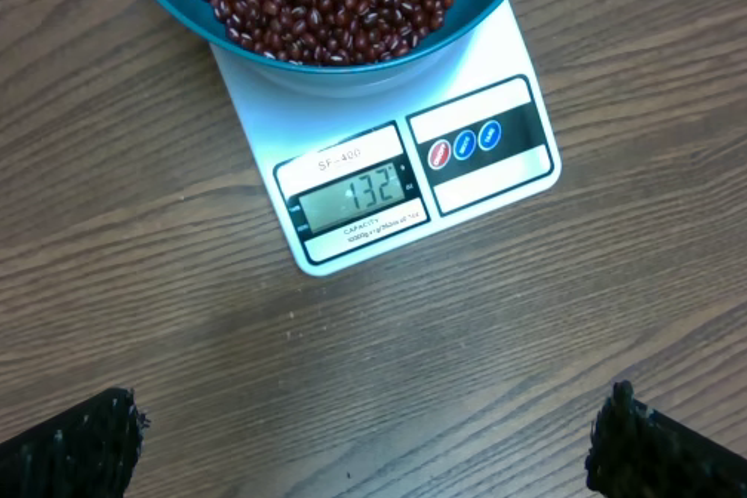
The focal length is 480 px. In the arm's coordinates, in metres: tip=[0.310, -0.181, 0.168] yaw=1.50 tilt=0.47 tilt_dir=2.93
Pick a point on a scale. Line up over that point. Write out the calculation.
Scale: at (392, 162)
Spot straight below the gripper: (350, 311)
Offset right in the picture ≈ 0.020 m
Offset up in the picture ≈ 0.081 m
Picture right, in the arm's axes = (cos(yaw), sin(yaw)) = (cos(1.50), sin(1.50)) = (0.071, 0.997)
Picture up, in the arm's axes = (-sin(yaw), cos(yaw)) = (-0.997, 0.071)
Move = offset right × picture right + offset up × picture up = 0.020 × (0.071, 0.997) + 0.081 × (-0.997, 0.071) = (-0.079, 0.026) m
Goal = tip + move = (0.310, -0.181) + (-0.079, 0.026) = (0.231, -0.155) m
Length of the move = √((-0.079)² + 0.026²) = 0.083 m
Lined up already (within 0.02 m)? 0.083 ≥ 0.02, so no
